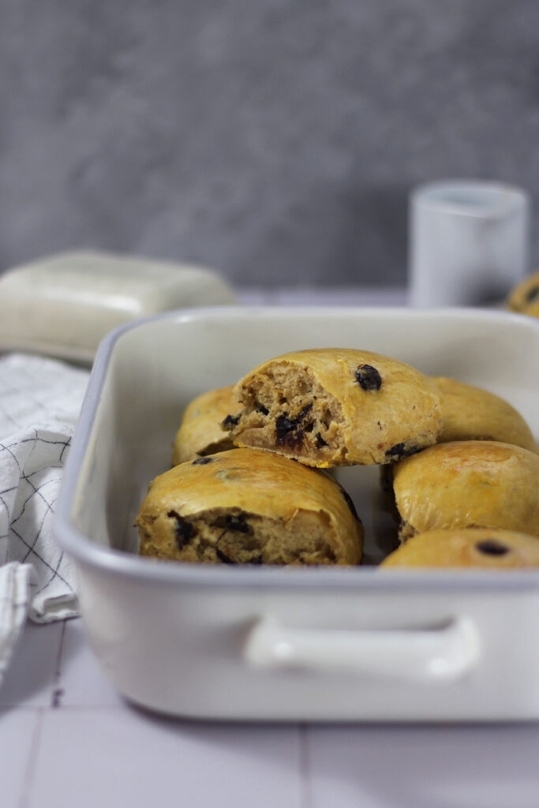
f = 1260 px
Is the baking dish handle farther from the camera than the torn bread roll seen at (x=248, y=512), or is it the other way around? The torn bread roll
Please tell me the depth of the point at (x=349, y=667) as seen from the camera. No need to be exact. Write numbers in words. Forty-one centimetres
Tell me the distance between the camera and the point at (x=237, y=635). No need to be exact. Write numbers in words. Forty-three centimetres
how far away is the point at (x=265, y=336) from the camera in this shot
No need to be exact. Write numbers in words. Sixty-six centimetres
Find the depth of the point at (x=13, y=475). No need to be exact. Write numbers in words. Fifty-seven centimetres
What is the true 3D distance from the point at (x=265, y=336) to the point at (x=237, y=635)? No need to be exact. Write numbers in words. Twenty-six centimetres
